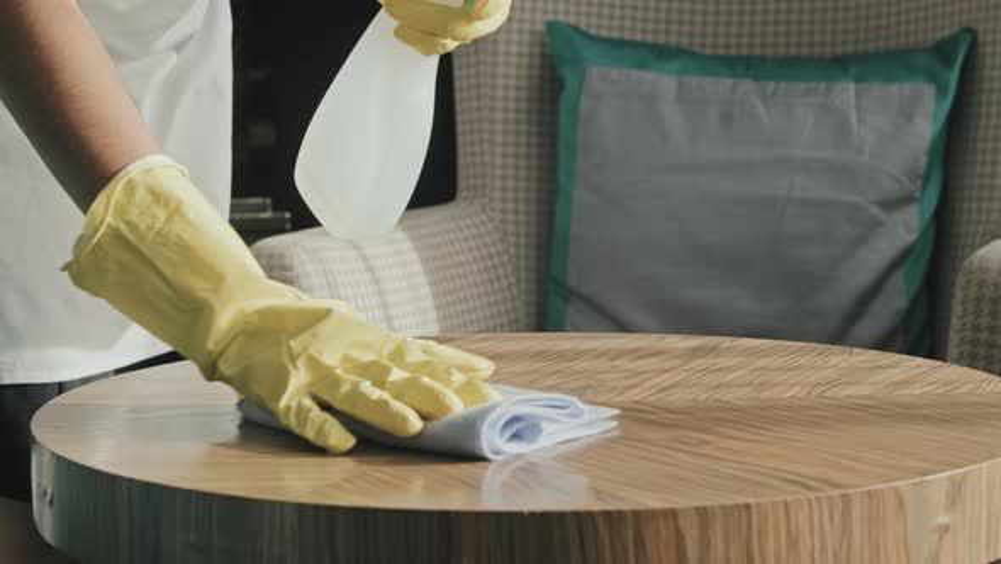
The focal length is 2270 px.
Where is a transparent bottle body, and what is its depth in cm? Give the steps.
Position in the image: (369, 136)
Endpoints: (340, 236), (394, 21)
Size in the image = √((394 - 340)² + (236 - 21)²) = 222 px
Physical size ≈ 17.1 cm
Distance = focal length × physical size / size in the image = 2270 × 17.1 / 222 = 174.9 cm
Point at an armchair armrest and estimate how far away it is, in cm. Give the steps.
Position in the image: (408, 272)
Endpoints: (255, 255), (513, 279)
Size in the image = √((513 - 255)² + (279 - 255)²) = 259 px
Physical size ≈ 26.4 cm
Distance = focal length × physical size / size in the image = 2270 × 26.4 / 259 = 231.4 cm
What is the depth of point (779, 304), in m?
2.38
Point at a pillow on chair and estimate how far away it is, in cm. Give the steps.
Position in the image: (747, 189)
Endpoints: (560, 189), (940, 189)
Size in the image = 940 - 560 = 380 px
Physical size ≈ 40.1 cm
Distance = focal length × physical size / size in the image = 2270 × 40.1 / 380 = 239.5 cm
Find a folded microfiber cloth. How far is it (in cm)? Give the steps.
Position in the image: (487, 425)
Endpoints: (246, 418), (613, 422)
Size in the image = √((613 - 246)² + (422 - 418)²) = 367 px
Physical size ≈ 23.4 cm
Distance = focal length × physical size / size in the image = 2270 × 23.4 / 367 = 144.7 cm
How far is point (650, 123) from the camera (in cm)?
242.8
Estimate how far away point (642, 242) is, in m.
2.41
